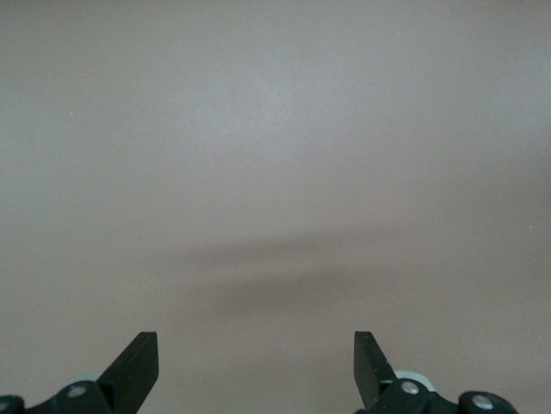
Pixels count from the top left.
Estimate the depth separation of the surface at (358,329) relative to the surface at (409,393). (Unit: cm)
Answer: 53.6
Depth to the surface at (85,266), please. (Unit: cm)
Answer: 60.9
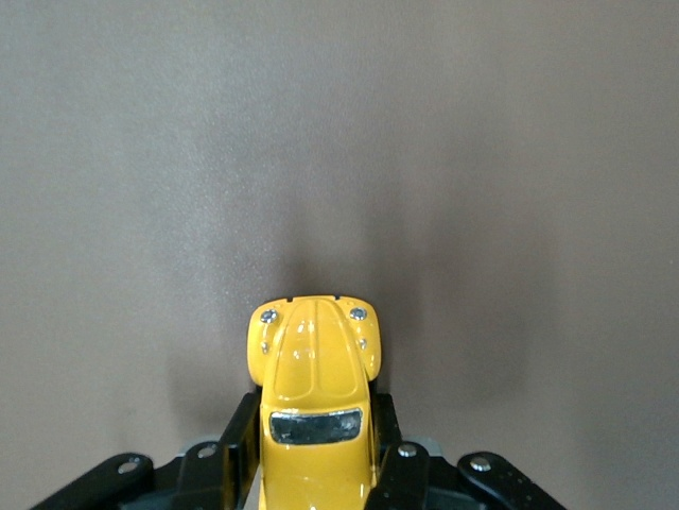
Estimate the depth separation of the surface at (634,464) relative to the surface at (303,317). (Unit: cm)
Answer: 3.2
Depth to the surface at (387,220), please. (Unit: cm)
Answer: 15.7
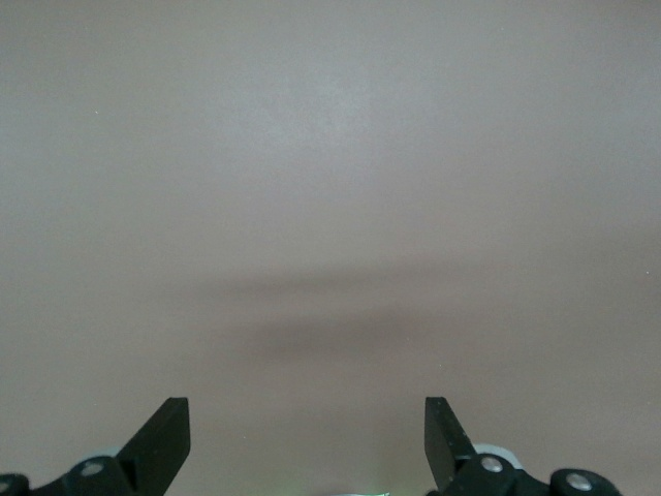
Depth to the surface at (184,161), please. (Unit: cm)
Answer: 56.5
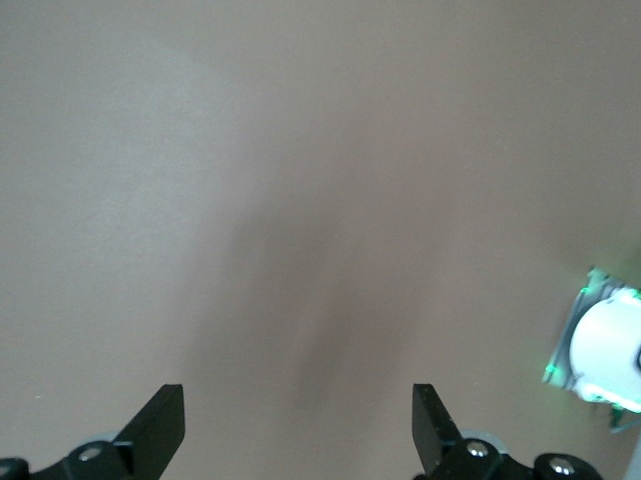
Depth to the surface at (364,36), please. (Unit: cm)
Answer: 45.5
